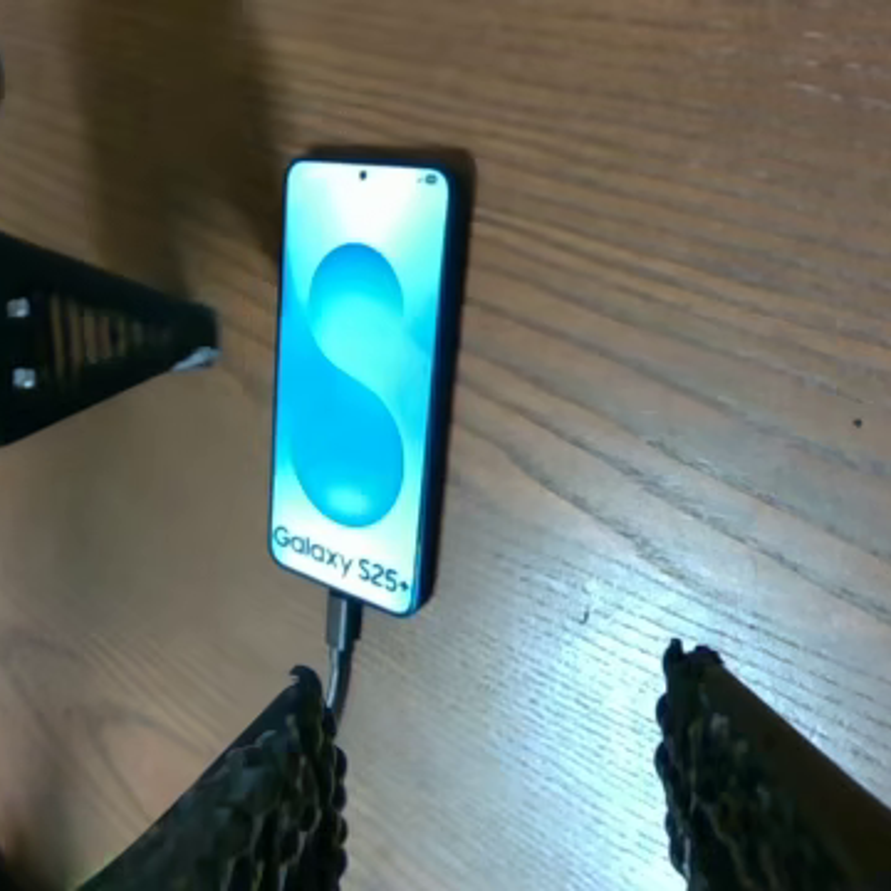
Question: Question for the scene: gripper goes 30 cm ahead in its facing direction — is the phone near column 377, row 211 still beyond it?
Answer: no

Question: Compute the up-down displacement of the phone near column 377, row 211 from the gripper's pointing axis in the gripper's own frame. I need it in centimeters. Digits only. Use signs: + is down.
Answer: -3.0

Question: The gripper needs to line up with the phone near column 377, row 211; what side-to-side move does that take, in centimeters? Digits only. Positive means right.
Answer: -3.3

